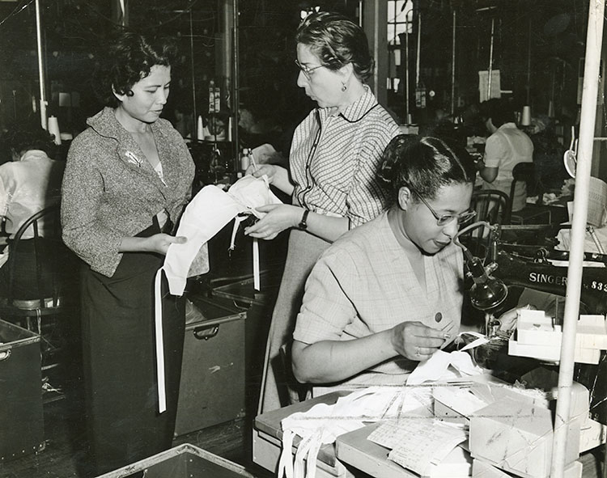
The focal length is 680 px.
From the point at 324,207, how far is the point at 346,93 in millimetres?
414

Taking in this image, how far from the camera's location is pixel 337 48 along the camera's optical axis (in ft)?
7.66

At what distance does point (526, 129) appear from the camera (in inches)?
270

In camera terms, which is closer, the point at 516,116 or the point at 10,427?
the point at 10,427

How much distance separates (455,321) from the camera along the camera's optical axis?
1.97 metres

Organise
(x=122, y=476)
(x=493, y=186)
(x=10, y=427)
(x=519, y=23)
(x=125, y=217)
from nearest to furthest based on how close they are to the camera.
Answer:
(x=122, y=476)
(x=125, y=217)
(x=10, y=427)
(x=493, y=186)
(x=519, y=23)

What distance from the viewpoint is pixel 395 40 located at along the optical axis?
680 cm

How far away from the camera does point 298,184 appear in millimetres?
2604

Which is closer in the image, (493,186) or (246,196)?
(246,196)

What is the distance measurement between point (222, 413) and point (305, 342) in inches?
77.3

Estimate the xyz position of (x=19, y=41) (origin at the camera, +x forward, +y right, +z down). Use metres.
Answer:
(5.00, -2.10, -1.46)

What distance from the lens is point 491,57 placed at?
6.74 m

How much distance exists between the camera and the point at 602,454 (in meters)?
1.40

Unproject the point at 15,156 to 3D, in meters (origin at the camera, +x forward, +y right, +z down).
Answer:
(4.02, -1.71, -0.49)

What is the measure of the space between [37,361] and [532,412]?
239cm

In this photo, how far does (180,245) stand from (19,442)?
1.33 m

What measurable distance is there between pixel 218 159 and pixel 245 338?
7.02ft

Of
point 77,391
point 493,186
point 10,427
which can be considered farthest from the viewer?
point 493,186

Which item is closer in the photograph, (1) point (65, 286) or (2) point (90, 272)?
(2) point (90, 272)

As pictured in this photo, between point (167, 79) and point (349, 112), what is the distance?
0.71 meters

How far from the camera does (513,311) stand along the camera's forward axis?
84.0 inches

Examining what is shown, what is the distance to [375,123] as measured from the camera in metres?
2.36

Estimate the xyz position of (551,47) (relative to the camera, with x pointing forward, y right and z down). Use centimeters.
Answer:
(661, 243, -188)
